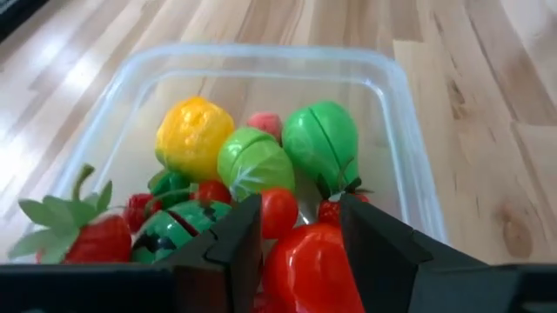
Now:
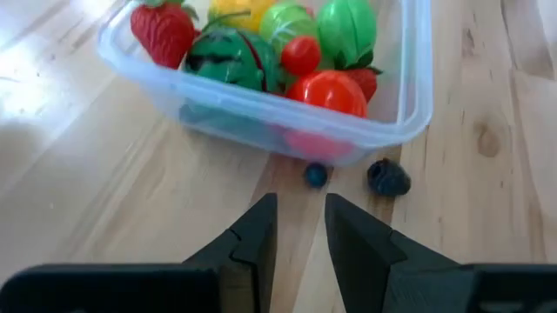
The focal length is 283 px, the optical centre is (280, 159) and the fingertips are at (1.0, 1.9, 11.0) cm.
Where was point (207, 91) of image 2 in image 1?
out of view
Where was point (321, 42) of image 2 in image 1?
[295, 164]
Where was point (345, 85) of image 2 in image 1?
[335, 243]
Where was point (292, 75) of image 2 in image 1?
[269, 240]
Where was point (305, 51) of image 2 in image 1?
[280, 208]
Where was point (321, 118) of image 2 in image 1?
out of view
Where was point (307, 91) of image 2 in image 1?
[291, 268]
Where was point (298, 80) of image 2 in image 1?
[277, 249]
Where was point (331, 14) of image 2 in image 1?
[299, 131]
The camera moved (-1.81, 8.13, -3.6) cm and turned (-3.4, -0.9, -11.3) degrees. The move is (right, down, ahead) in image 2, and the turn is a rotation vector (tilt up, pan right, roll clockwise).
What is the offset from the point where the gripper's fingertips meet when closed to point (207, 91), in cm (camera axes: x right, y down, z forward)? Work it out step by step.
Same point in image 1: out of view, so can't triangulate
Estimated depth ≈ 13.3 cm
Right of the camera = (x - centre x) · depth / focal length = (207 - 280) · 13.3 / 283 = -3.4 cm
Down from the camera = (y - centre y) · depth / focal length = (91 - 159) · 13.3 / 283 = -3.2 cm
Offset = (right, down, depth) - fingertips = (-3.4, -3.2, 13.3) - (1.0, 1.9, 11.0) = (-4.4, -5.1, 2.3) cm
If I closed now, would that point be between the fingertips? no
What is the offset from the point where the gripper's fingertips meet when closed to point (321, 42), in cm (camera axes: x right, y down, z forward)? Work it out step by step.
Same point in image 1: (295, 164)
Lens distortion: small
With the camera's turn undone = (295, 164) rotated by (3.4, 0.9, 11.3) degrees = (300, 151)
Parallax in y = 151 - 42 = 109 px
Pixels from centre = 151 - 159 = -8 px
Depth = (focal length · move down - pixels from centre · move ahead) / parallax = (283 · 8.13 - (-8) · (-3.6)) / 109 = (2300.79 - 28.8) / 109 = 2271.99 / 109 = 20.8 cm
Right of the camera = (x - centre x) · depth / focal length = (321 - 280) · 20.8 / 283 = 3.0 cm
Down from the camera = (y - centre y) · depth / focal length = (42 - 159) · 20.8 / 283 = -8.6 cm
Offset = (right, down, depth) - fingertips = (3.0, -8.6, 20.8) - (1.0, 1.9, 11.0) = (2.0, -10.5, 9.8) cm
If I closed now, would that point be between the fingertips? no
